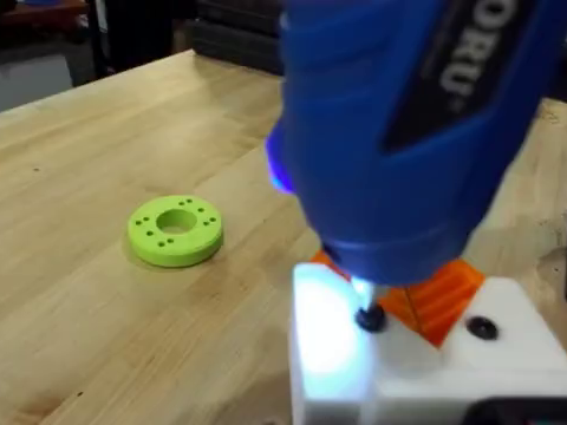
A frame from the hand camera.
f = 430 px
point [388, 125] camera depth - 8.8 cm
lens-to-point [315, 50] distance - 8.8 cm
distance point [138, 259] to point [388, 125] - 34.4 cm
